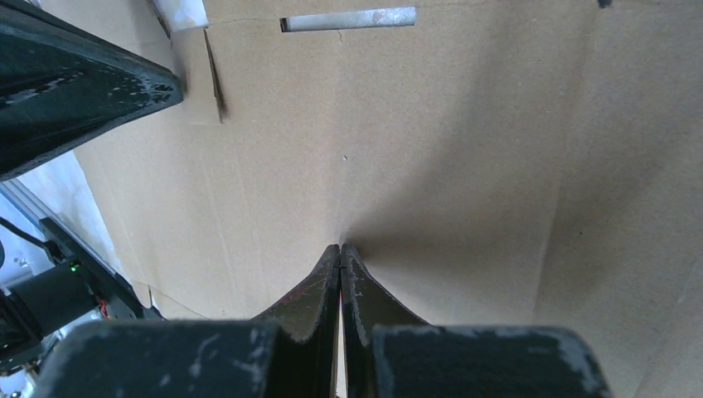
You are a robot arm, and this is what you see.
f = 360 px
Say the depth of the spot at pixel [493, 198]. 10.3 cm
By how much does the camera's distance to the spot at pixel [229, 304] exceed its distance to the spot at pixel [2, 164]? 10.9 cm
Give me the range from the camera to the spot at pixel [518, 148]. 9.4 cm
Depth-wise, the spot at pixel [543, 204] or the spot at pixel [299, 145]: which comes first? the spot at pixel [543, 204]
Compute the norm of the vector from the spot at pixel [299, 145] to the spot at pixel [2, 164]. 10.7 cm
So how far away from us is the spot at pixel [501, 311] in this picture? 11.8 cm
